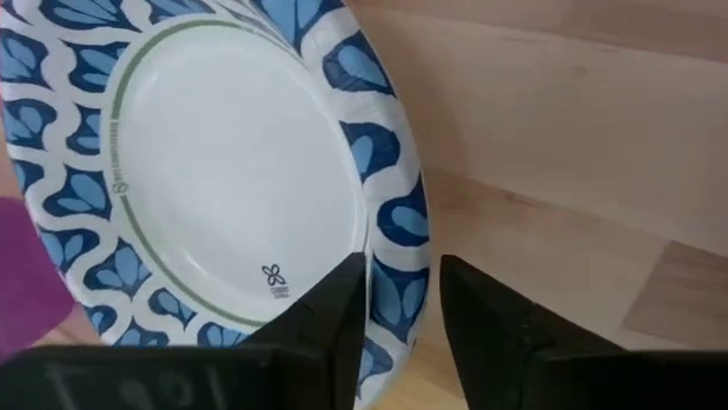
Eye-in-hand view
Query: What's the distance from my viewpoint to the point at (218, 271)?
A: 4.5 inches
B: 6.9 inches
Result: B
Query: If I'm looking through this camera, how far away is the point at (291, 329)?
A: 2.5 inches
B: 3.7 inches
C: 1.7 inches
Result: A
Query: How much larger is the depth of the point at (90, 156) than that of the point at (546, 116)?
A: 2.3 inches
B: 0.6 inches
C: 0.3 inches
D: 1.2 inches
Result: A
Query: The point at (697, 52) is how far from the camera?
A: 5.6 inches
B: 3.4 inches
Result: B
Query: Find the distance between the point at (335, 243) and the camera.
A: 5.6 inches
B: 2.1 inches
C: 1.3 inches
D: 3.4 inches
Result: A
